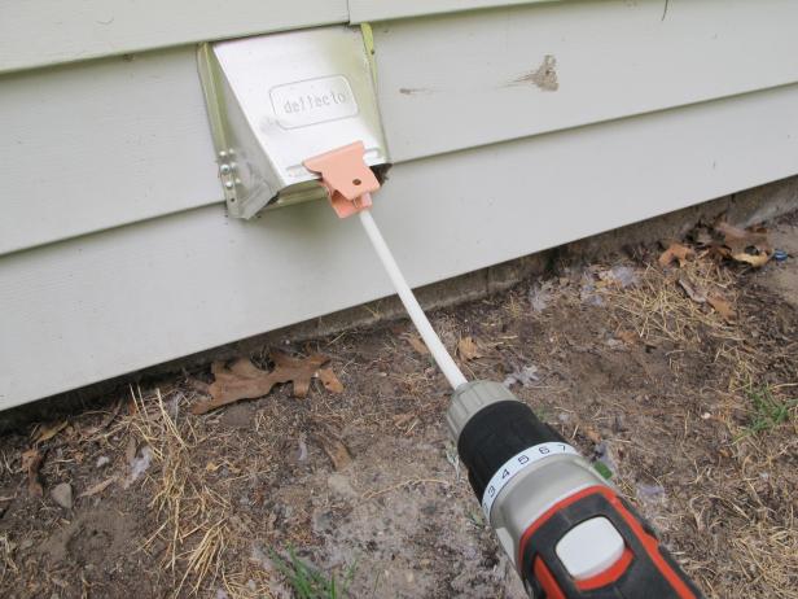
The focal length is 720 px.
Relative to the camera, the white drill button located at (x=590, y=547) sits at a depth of thirty-nine centimetres.
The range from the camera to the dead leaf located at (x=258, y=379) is seventy-three centimetres.
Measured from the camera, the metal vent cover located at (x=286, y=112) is fifty-one centimetres away.
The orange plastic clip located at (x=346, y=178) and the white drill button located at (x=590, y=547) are twenty-nine centimetres apart.
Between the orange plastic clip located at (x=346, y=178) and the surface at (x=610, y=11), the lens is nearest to the orange plastic clip located at (x=346, y=178).
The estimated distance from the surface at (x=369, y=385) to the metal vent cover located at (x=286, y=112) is thirty-three centimetres.
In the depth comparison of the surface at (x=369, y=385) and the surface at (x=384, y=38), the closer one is the surface at (x=384, y=38).
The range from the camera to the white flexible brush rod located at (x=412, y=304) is fifty-four centimetres.
